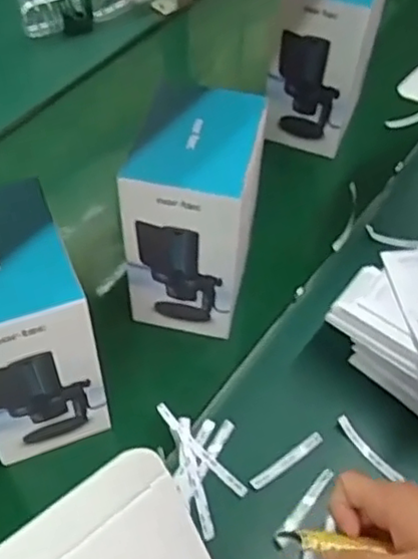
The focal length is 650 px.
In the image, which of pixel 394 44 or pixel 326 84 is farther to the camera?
pixel 394 44

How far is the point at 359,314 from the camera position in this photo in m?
0.679

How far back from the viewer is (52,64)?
1179 millimetres

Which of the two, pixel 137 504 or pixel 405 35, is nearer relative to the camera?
pixel 137 504

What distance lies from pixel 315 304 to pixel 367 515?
0.318 m

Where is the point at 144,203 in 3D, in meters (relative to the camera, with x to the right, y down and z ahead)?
(-0.060, -0.071, 0.606)

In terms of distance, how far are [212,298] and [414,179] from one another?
1.281 ft

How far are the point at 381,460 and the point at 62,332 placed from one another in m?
0.359

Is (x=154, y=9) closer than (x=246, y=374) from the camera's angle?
No

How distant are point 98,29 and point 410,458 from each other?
0.885 m

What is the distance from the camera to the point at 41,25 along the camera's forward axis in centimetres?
110.8

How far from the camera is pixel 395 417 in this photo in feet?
2.290

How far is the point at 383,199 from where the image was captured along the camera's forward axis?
2.843ft

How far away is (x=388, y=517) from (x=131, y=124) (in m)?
1.056

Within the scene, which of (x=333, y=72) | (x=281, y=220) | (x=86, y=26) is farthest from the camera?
(x=86, y=26)

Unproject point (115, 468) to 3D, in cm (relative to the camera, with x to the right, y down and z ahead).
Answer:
(-4.3, 8.7, 29.7)

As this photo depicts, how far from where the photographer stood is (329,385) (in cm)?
71.5

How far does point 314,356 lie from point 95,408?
0.254m

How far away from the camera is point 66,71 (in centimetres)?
118.0

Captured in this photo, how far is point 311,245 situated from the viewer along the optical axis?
3.505ft

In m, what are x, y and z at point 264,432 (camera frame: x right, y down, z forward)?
(0.058, 0.161, 0.682)

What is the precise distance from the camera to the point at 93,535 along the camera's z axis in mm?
300

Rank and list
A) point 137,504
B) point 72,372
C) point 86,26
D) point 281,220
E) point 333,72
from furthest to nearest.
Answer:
point 86,26 > point 281,220 > point 333,72 > point 72,372 > point 137,504
